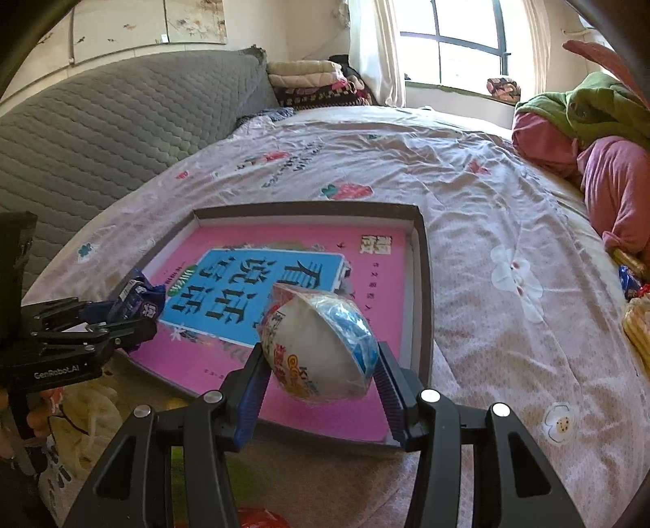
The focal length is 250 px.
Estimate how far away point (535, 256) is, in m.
0.207
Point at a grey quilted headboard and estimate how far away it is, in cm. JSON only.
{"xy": [138, 134], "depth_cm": 58.6}
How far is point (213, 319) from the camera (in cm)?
19.6
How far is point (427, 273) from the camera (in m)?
0.164
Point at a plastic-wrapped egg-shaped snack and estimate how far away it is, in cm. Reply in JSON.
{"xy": [319, 345], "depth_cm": 8.8}
